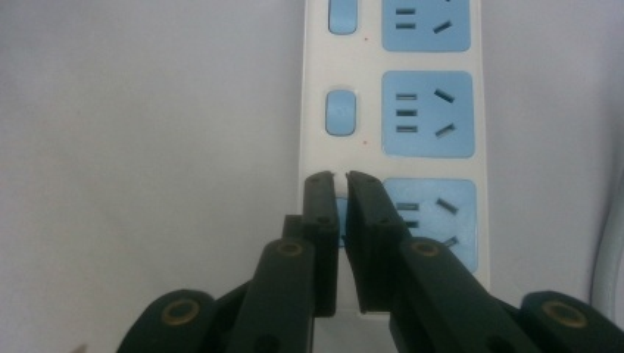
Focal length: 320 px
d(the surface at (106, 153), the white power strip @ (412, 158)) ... 14.7 centimeters
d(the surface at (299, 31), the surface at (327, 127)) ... 6.7 centimeters
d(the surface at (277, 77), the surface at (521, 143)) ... 12.1 centimeters
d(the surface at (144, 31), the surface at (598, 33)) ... 22.6 centimeters
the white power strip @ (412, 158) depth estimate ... 12.1 centimeters
